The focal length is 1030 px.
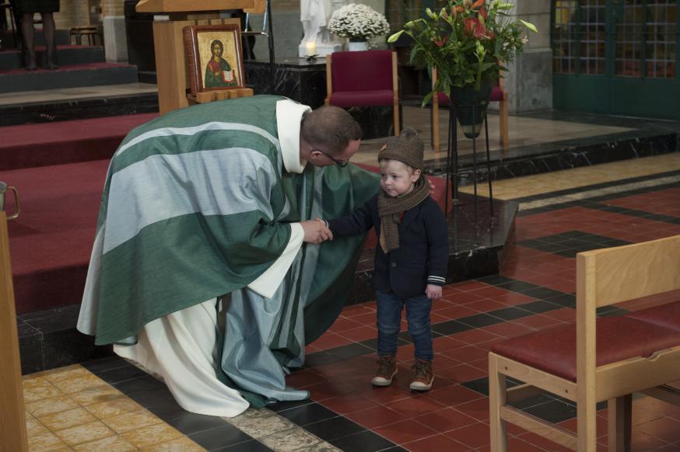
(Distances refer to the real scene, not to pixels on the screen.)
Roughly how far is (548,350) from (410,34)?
3.61 metres

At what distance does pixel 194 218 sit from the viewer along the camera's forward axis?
3.85m

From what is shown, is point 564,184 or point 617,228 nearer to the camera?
point 617,228

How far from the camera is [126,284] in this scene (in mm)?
3879

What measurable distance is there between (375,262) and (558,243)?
8.70 feet

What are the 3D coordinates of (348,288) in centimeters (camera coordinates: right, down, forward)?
(3, 26, 434)

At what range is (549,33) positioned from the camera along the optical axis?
12.0 m

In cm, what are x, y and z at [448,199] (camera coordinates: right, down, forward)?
(66, -16, 627)

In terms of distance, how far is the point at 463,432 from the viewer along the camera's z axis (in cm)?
366

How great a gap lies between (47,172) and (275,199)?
387 cm

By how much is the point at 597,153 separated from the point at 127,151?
6190mm

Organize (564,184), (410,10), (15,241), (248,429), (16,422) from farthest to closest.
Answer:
(410,10) > (564,184) > (15,241) > (248,429) > (16,422)

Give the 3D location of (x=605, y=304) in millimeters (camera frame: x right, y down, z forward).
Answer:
(708, 208, 2744)

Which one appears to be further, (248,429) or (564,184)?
(564,184)

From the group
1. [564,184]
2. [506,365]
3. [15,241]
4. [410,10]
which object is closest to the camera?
[506,365]

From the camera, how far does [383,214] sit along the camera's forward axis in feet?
13.0

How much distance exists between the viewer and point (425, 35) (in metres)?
6.02

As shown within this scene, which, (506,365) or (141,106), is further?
(141,106)

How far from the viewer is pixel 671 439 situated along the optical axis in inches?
140

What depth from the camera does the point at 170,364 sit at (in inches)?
154

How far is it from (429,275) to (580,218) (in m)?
3.46

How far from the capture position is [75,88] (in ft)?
34.5

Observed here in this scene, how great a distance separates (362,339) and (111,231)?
1.39 meters
